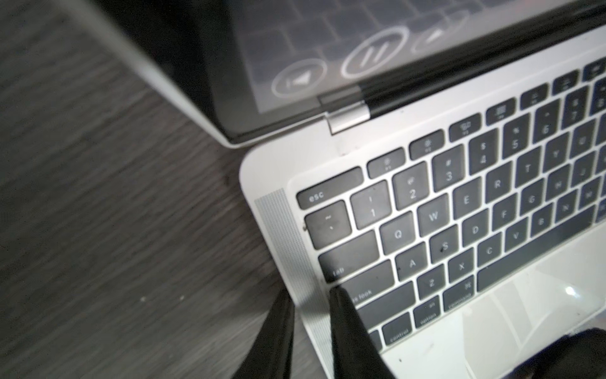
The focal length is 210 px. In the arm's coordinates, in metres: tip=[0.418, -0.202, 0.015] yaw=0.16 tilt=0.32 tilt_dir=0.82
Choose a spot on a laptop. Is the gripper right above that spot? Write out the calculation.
Laptop: pixel (419, 116)
Going straight down, the gripper lands at: (308, 301)
Offset right in the image ≈ 0.040 m
Offset up in the image ≈ 0.075 m
Image right, in the arm's axes = (cos(yaw), sin(yaw)) = (cos(0.16), sin(0.16)) = (0.987, 0.159)
Image up, in the arm's axes = (-sin(yaw), cos(yaw)) = (-0.159, 0.987)
Move = offset right * image right + offset up * image up = 0.040 * (0.987, 0.159) + 0.075 * (-0.159, 0.987) = (0.028, 0.080) m
New position = tip + move = (0.418, -0.202) + (0.028, 0.080) = (0.446, -0.122) m
Distance to move = sqrt(0.028^2 + 0.080^2) = 0.085 m
Lined up (within 0.02 m)? 0.085 >= 0.02, so no
